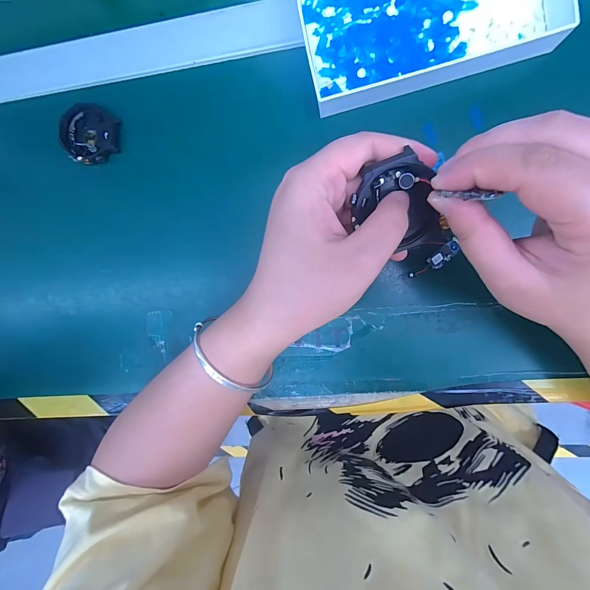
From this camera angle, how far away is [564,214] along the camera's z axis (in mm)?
117

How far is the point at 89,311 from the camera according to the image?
0.290 m

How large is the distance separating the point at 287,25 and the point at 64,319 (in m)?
0.328

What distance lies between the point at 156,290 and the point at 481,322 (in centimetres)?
27.7

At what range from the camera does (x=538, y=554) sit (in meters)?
0.176

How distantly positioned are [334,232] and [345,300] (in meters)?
0.035

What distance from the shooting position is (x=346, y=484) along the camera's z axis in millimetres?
224

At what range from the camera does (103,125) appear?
0.271 meters

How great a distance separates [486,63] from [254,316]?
0.256m

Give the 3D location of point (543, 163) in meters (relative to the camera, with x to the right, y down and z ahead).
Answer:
(0.094, -0.050, 0.115)

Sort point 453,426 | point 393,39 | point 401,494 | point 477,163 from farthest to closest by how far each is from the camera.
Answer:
point 453,426 > point 393,39 > point 401,494 > point 477,163

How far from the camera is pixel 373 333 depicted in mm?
256

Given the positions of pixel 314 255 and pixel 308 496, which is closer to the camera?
pixel 314 255

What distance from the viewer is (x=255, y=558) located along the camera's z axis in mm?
184

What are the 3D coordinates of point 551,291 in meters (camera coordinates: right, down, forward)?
(0.119, -0.001, 0.142)

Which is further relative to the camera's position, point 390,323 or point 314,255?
point 390,323

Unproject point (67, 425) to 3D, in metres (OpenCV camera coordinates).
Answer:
(-0.386, 0.221, 0.520)

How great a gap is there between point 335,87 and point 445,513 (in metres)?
0.327

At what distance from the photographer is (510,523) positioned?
0.194 m

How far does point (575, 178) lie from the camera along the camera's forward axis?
11.2 centimetres

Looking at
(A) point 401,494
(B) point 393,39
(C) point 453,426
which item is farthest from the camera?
(C) point 453,426

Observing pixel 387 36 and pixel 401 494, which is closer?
pixel 401 494
